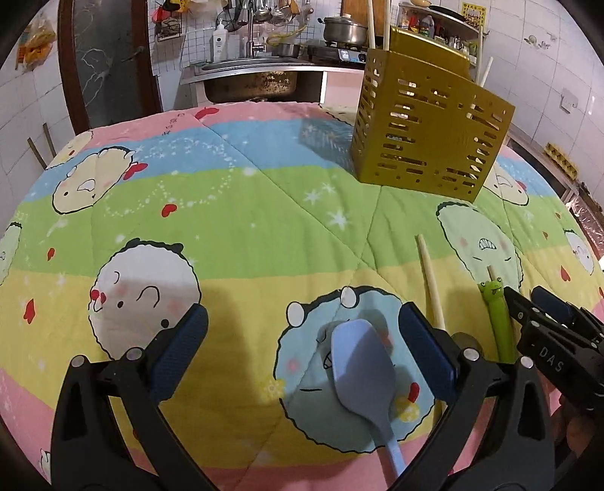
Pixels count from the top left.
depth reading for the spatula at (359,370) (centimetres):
10.6
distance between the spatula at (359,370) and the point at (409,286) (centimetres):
6.7
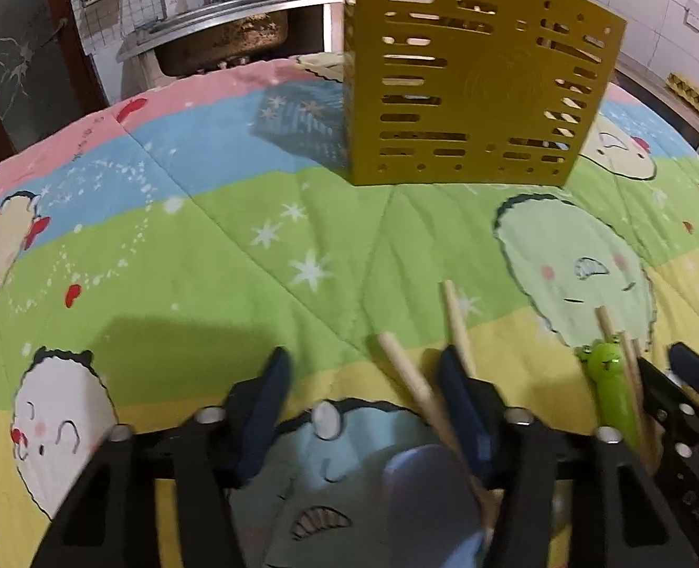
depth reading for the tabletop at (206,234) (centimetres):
15.5
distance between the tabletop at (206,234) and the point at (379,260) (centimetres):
8.9
